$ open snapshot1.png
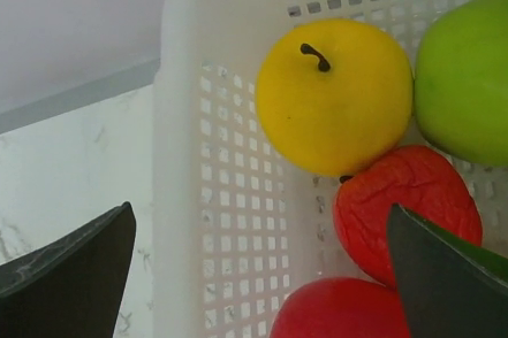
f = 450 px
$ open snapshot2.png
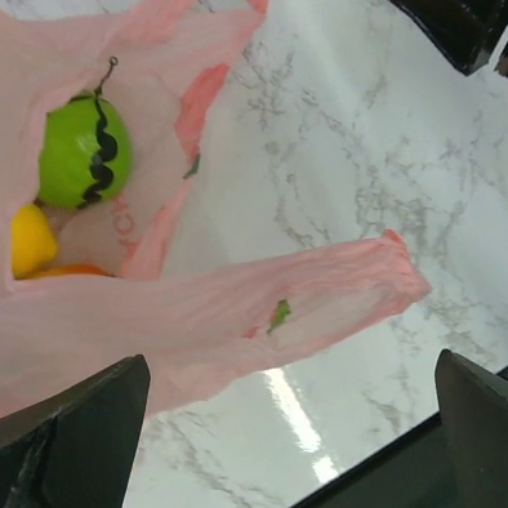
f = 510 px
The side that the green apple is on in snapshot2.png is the left.
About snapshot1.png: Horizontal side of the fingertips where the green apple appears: right
